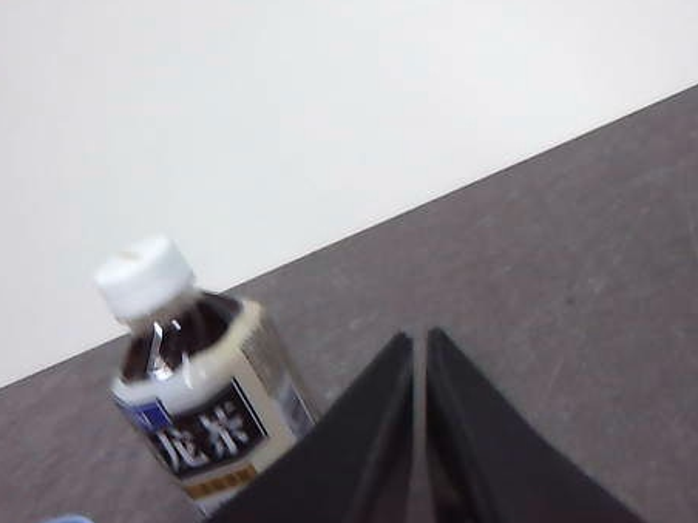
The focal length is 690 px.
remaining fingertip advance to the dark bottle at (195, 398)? 8.4 cm
